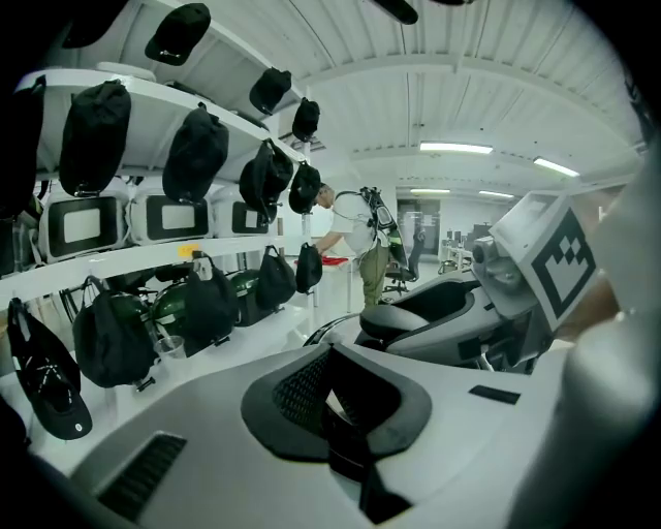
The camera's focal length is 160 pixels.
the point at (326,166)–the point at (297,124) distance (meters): 3.73
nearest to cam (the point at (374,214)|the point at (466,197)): point at (374,214)
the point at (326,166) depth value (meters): 3.81
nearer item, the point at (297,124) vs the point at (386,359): point at (386,359)
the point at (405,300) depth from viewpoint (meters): 0.18
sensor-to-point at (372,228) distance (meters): 1.27
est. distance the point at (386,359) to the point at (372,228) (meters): 1.29
